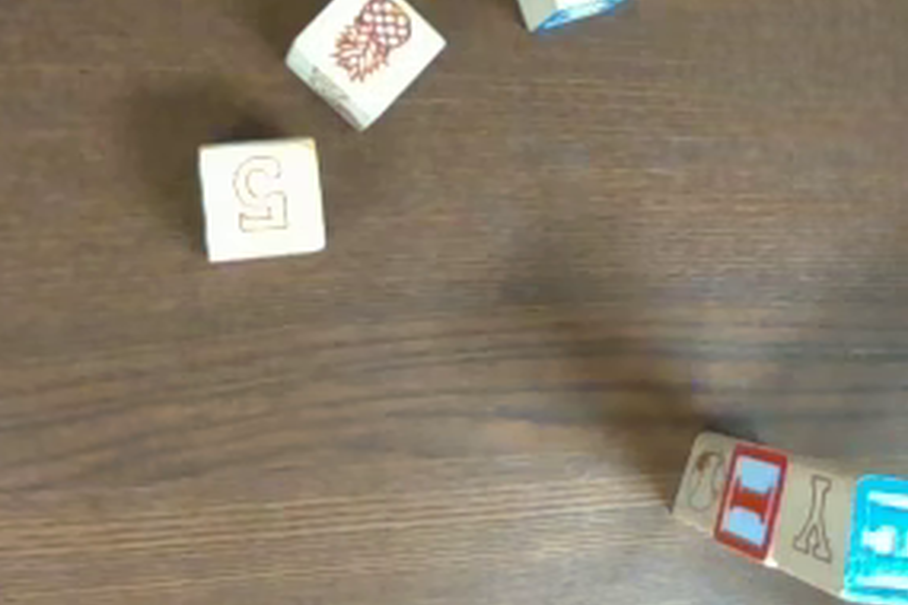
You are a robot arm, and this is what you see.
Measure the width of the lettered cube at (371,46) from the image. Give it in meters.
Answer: 0.035
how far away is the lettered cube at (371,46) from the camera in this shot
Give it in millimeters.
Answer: 285
